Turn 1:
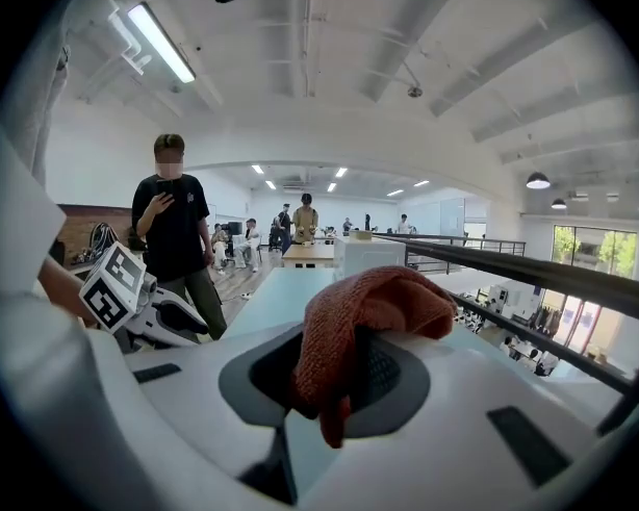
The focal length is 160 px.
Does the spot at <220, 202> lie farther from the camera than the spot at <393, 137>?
yes

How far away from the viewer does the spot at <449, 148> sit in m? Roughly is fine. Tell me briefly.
The depth is 2.4 metres.

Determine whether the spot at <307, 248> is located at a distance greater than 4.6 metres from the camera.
no

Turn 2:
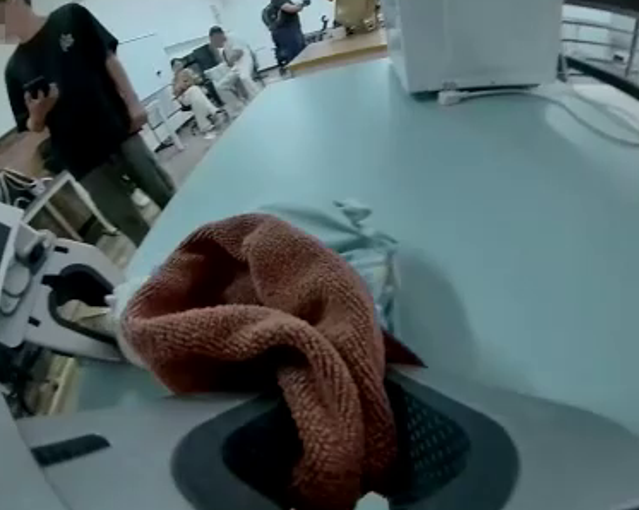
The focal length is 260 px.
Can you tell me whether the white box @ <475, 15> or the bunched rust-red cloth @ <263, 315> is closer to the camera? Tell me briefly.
The bunched rust-red cloth, I think.

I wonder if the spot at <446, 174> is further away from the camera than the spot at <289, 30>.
no

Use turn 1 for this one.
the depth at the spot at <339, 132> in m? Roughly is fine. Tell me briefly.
Estimated at 2.3 metres.

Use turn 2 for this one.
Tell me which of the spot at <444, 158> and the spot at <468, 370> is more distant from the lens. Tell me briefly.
I think the spot at <444, 158>.

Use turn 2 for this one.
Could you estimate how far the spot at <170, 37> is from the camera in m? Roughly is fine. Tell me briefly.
Approximately 3.5 metres.

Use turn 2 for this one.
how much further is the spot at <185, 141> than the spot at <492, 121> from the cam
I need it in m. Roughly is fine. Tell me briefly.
Around 3.4 metres, I think.

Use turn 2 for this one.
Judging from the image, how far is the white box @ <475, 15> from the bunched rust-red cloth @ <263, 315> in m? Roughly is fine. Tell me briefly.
~0.5 metres

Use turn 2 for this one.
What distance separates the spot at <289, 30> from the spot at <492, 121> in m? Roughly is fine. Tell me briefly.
roughly 4.3 metres

